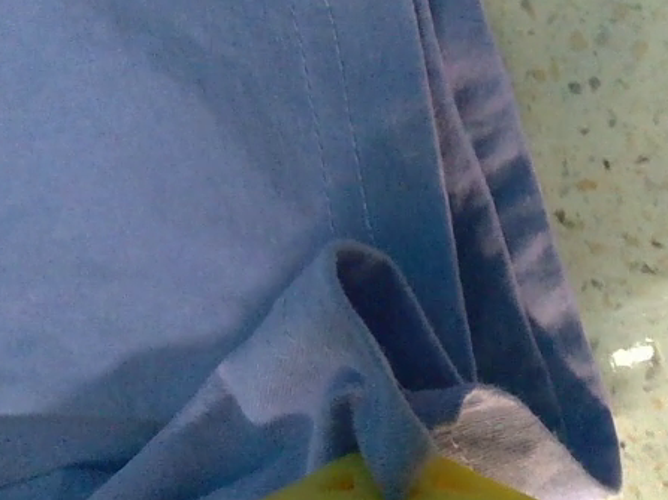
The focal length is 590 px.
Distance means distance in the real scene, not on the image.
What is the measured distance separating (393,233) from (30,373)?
0.104 metres

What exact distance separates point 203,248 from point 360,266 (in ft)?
0.124

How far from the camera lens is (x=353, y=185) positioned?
112 mm

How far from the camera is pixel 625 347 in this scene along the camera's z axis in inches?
4.29

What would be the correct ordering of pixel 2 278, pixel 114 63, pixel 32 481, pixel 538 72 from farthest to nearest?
pixel 32 481 > pixel 2 278 > pixel 114 63 > pixel 538 72

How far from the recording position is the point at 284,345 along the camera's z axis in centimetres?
11.3

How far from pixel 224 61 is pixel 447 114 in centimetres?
4.5

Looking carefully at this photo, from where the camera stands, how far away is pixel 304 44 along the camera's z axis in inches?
4.30

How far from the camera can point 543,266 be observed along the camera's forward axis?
4.21 inches

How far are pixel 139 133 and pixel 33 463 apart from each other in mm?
101

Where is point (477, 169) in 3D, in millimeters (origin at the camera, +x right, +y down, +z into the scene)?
(26, -14, 104)

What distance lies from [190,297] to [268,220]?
0.091 ft

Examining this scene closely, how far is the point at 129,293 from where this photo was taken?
138 mm

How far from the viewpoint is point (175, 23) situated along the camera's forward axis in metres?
0.116

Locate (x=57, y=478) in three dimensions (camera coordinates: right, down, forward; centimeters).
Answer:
(-7.5, 6.3, 16.4)

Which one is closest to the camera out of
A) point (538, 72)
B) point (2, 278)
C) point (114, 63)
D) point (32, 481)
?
point (538, 72)

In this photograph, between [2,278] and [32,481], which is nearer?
[2,278]

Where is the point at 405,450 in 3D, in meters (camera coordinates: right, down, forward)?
(0.010, 0.027, 0.078)

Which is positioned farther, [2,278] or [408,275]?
[2,278]

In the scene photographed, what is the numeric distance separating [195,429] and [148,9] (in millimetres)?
88

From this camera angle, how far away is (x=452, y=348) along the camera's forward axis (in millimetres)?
109

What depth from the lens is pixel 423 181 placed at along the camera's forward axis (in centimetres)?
10.6

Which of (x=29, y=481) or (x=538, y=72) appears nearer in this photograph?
(x=538, y=72)
